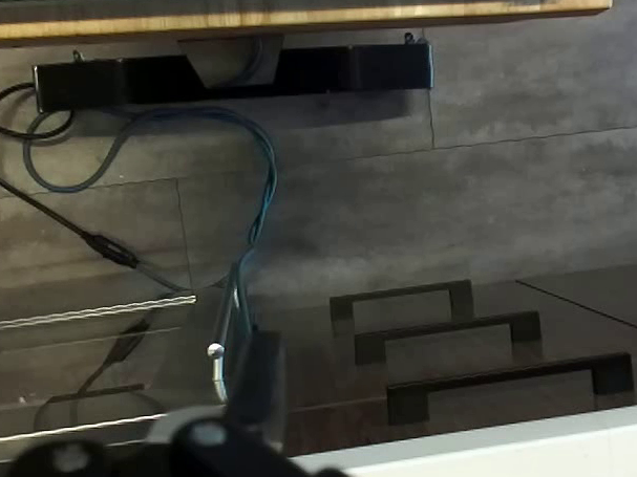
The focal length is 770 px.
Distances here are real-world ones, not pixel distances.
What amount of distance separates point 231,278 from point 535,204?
24.01 inches

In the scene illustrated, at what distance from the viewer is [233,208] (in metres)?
1.34

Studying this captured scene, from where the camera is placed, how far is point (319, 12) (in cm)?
52.0

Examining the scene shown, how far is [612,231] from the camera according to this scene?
1.39m

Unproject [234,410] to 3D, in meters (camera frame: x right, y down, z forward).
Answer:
(-0.014, 0.028, 0.125)

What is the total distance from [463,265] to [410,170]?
196 mm

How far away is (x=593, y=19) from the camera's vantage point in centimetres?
135.7

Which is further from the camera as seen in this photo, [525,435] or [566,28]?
[566,28]

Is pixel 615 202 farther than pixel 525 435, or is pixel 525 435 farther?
pixel 615 202

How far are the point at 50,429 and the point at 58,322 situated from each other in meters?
0.65

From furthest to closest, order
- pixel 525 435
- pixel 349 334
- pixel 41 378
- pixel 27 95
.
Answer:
pixel 27 95
pixel 349 334
pixel 41 378
pixel 525 435

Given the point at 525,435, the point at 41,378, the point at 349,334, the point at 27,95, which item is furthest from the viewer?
the point at 27,95

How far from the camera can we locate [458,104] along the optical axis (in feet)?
4.45

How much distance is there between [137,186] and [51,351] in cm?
42.7

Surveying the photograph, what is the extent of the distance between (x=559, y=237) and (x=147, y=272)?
2.416 ft

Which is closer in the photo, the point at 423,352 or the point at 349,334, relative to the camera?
the point at 423,352

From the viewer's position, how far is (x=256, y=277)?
1.35 meters

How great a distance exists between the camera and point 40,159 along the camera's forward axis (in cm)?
131.3

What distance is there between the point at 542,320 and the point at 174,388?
502 millimetres

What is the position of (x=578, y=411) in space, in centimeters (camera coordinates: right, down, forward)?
(20.1, 13.4, 58.1)

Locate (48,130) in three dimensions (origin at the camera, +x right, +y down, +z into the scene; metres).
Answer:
(-0.447, -0.178, 1.309)

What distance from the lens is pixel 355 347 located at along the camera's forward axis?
0.91m

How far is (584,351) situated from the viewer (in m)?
0.76
